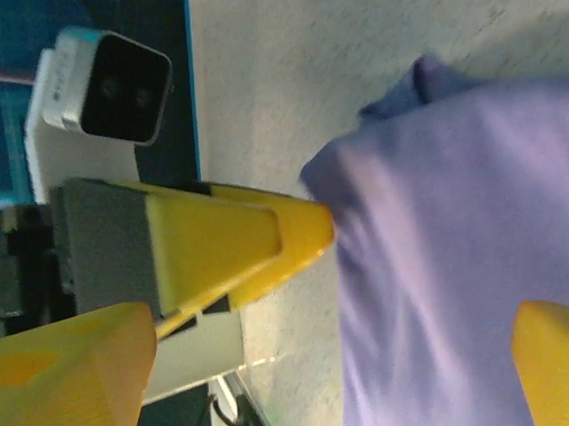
1. What distance lies between the purple cloth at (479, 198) and the tips of the gripper?
9.0 centimeters
